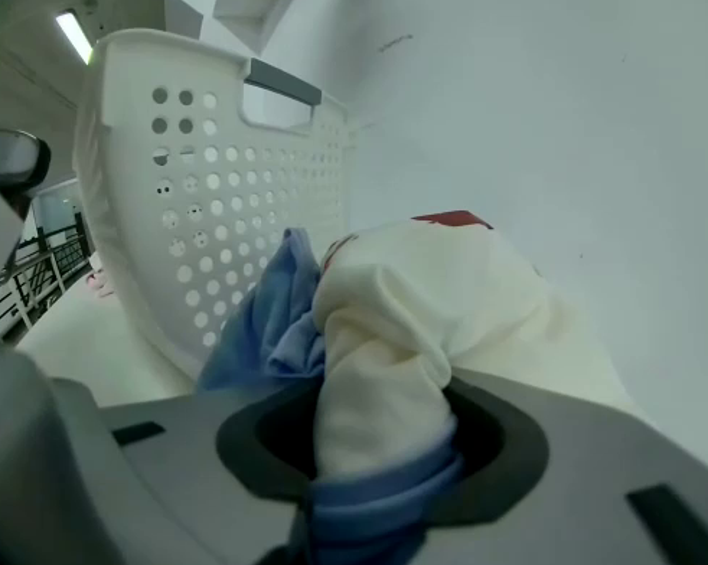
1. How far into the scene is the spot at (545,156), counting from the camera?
The camera is 130 millimetres from the spot at (545,156).
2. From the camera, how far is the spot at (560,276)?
The spot at (560,276) sits about 150 millimetres away.
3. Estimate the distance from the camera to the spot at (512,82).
About 124 millimetres from the camera.
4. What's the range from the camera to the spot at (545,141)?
125 millimetres or so.
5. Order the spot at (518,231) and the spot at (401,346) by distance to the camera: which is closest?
the spot at (401,346)
